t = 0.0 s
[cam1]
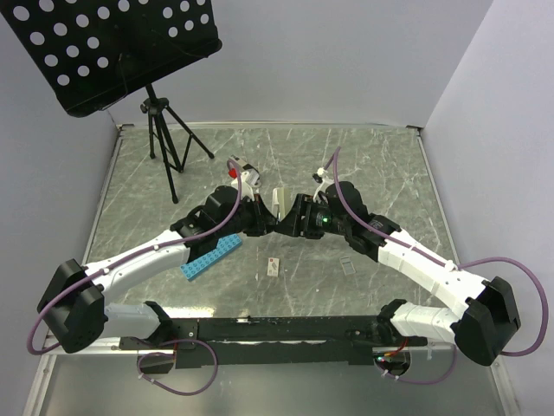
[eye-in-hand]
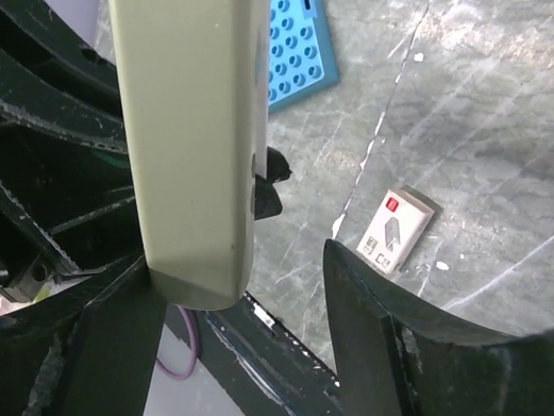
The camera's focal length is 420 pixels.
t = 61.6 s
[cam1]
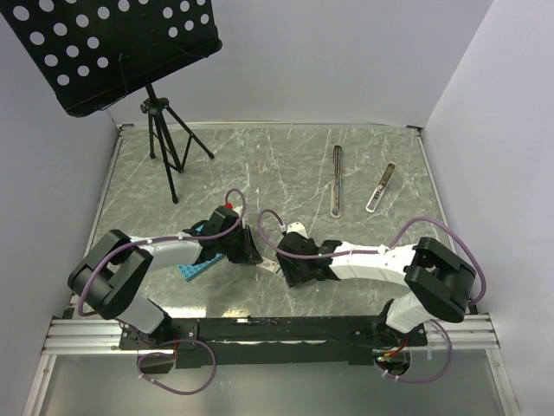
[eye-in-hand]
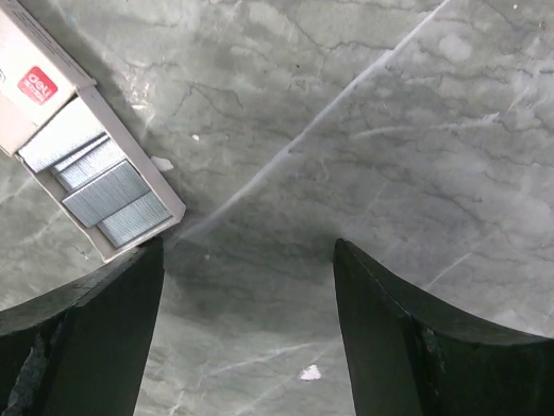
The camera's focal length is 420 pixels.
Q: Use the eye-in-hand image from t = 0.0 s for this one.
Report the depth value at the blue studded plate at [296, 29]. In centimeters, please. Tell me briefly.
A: 32.9 cm or so.
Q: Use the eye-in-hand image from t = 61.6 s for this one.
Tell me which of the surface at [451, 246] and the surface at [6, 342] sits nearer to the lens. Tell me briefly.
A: the surface at [6, 342]
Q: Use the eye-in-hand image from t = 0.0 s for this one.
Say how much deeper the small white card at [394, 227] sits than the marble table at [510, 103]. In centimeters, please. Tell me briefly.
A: By about 4.0 cm.
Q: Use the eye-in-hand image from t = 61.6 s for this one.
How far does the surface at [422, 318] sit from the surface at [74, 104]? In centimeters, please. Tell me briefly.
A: About 10.2 cm.
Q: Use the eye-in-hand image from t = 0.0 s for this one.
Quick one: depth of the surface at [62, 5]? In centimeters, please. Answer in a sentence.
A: That's 59.8 cm.
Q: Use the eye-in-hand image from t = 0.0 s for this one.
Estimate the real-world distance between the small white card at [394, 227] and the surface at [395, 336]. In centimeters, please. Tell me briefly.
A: About 22.9 cm.
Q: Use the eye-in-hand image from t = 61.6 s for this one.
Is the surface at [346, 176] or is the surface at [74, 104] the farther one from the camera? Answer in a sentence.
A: That's the surface at [346, 176].
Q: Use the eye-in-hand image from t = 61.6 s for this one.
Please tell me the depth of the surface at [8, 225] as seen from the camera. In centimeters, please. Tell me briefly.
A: 14.5 cm, roughly.
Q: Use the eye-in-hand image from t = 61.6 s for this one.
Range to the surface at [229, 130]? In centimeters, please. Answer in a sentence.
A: It's about 13.3 cm away.
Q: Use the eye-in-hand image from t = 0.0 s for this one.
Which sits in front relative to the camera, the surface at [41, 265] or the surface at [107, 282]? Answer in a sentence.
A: That's the surface at [107, 282].
